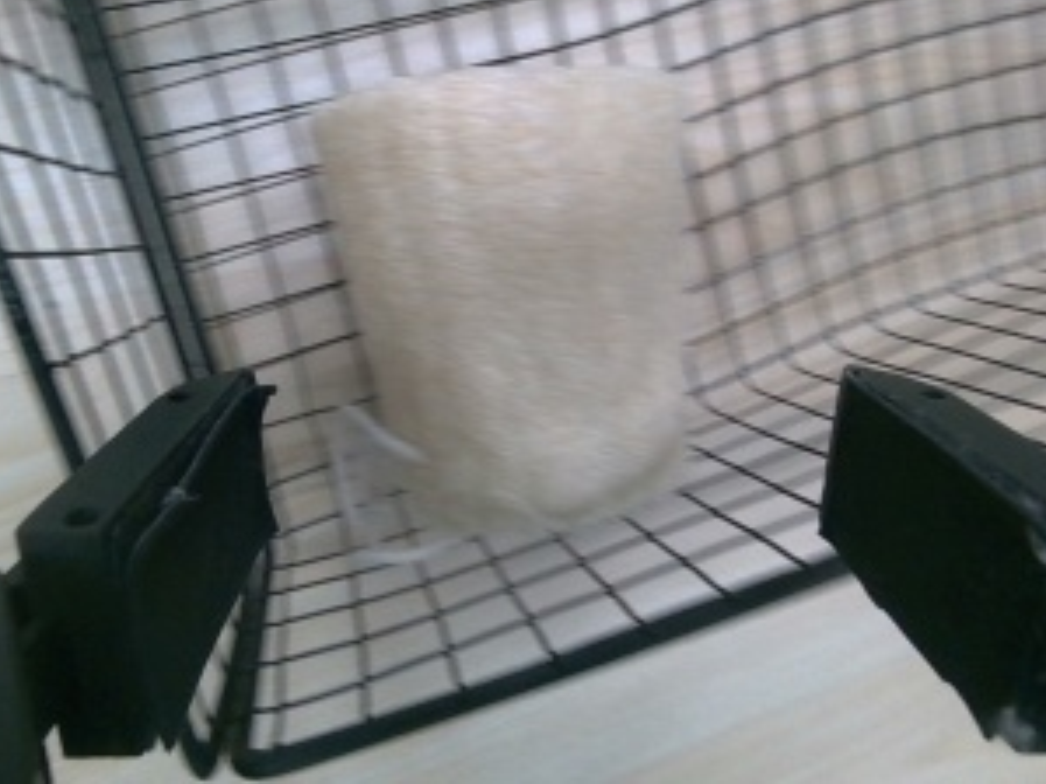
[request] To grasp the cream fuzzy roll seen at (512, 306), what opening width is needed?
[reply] Roughly 58 mm.
